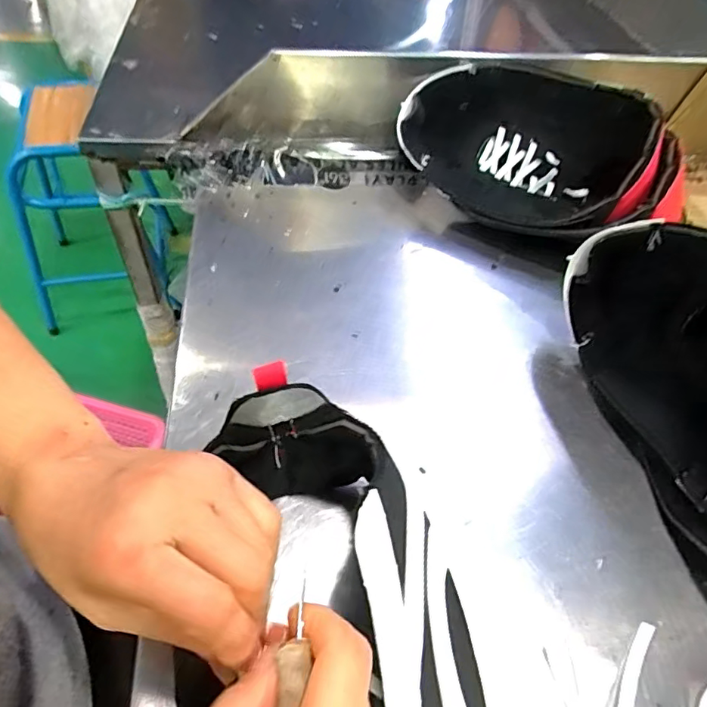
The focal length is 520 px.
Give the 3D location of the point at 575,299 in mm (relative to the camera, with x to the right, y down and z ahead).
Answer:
(172, -42, 404)

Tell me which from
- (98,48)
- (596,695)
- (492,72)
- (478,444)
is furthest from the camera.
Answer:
(98,48)

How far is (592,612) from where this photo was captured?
291 millimetres

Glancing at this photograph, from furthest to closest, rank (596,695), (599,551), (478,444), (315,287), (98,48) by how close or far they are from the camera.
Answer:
(98,48)
(315,287)
(478,444)
(599,551)
(596,695)

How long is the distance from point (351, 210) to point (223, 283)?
0.166 m

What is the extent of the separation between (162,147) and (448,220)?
1.025 feet

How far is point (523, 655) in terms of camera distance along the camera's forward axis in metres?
0.271

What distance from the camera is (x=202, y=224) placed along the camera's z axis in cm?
48.5

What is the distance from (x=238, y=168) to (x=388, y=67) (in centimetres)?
18.5

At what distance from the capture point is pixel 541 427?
37.0 centimetres

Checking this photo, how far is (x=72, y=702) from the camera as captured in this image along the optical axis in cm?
29.7

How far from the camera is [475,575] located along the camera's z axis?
11.25 inches

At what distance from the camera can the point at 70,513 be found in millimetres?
202

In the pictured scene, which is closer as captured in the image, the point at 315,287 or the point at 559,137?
the point at 315,287

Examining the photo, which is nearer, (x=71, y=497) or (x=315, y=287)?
(x=71, y=497)

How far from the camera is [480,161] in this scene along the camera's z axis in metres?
0.522

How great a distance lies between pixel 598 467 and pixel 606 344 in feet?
0.316

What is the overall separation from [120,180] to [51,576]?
49.9cm

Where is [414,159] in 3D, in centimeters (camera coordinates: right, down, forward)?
(5.9, -18.6, 50.2)

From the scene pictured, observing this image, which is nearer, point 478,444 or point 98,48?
point 478,444

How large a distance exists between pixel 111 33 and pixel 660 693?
199.8cm

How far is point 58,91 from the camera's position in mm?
1435

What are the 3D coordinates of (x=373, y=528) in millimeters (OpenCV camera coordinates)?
(9, 77, 228)
